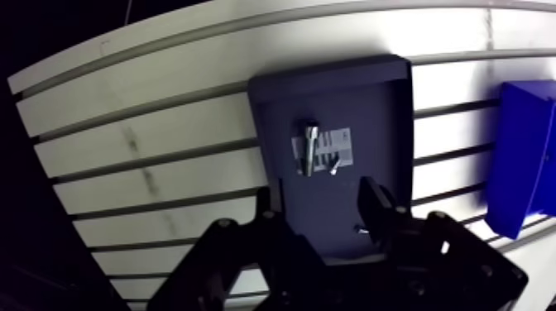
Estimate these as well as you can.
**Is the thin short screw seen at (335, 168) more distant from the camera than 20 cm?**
Yes.

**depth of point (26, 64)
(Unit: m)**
Estimated at 0.246 m.

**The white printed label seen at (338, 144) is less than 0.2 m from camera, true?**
No.

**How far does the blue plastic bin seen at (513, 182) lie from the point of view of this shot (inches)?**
Somewhere near 9.7 in.

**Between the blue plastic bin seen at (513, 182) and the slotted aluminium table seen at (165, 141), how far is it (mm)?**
That's roughly 340 mm.

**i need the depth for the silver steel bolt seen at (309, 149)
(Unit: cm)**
The silver steel bolt seen at (309, 149) sits about 25.9 cm away.

